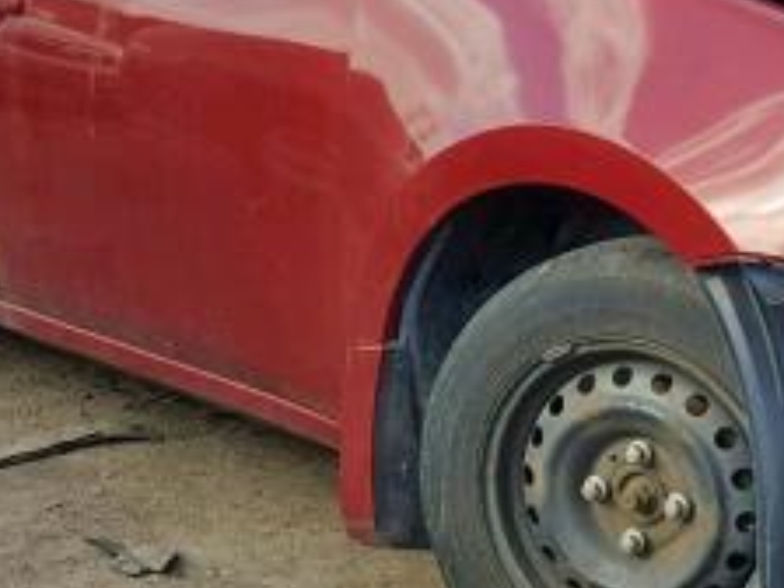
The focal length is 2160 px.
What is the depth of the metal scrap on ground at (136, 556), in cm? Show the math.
Edges: (88, 545), (185, 563)
Real size ≈ 19.1 cm
Size in pixels = √((185 − 88)² + (563 − 545)²) = 99 px
Distance = focal length × real size ÷ size in pixels = 2160 × 19.1 ÷ 99 = 416.7 cm
